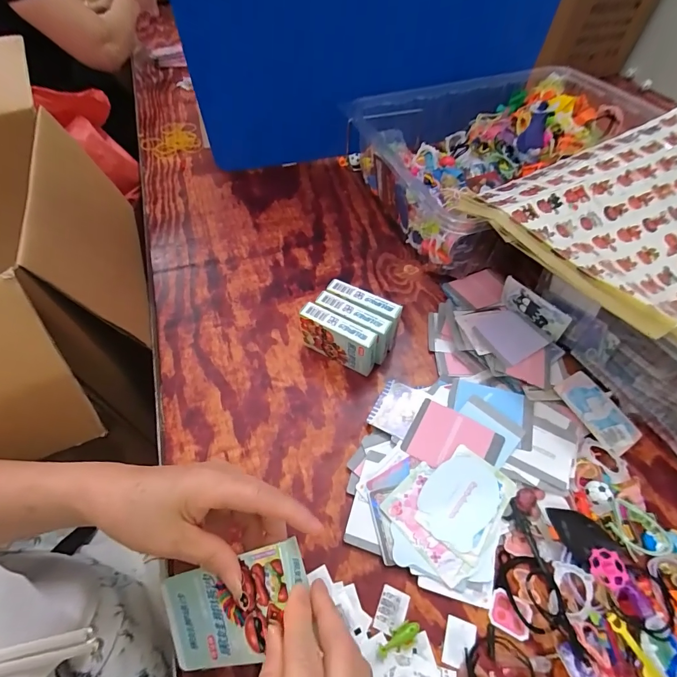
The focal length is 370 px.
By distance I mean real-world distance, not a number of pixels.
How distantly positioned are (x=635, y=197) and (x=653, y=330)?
8.46 inches

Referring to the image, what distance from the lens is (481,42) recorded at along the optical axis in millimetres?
518

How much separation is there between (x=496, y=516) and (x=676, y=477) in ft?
0.659

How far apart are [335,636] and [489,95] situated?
31.64 inches

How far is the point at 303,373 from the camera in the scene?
45.1 centimetres

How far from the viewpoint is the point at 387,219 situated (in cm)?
62.0

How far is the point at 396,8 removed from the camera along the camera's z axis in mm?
368

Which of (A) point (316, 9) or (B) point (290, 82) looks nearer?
(A) point (316, 9)

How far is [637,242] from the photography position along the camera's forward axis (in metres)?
0.408

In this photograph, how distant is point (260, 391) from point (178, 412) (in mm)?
95

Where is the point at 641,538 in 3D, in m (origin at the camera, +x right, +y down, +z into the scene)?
(0.280, 0.185, 0.344)

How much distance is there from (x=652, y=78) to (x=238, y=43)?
104.0 cm

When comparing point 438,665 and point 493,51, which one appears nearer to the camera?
point 438,665

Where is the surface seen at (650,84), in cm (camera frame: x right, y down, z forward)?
(77.5, -63.1, 92.4)

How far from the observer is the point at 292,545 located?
258 millimetres

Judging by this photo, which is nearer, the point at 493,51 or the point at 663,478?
the point at 663,478

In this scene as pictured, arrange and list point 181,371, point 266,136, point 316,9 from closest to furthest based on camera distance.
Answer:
point 316,9 → point 181,371 → point 266,136

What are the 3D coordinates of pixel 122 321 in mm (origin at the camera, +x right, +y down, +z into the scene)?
(-242, -19, 416)

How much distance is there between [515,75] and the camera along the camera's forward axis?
0.646m

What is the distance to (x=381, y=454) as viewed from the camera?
15.06 inches

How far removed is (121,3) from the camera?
0.800 meters

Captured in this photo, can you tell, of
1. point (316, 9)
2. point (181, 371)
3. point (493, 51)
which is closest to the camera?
point (316, 9)

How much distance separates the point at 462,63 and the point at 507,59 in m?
0.085
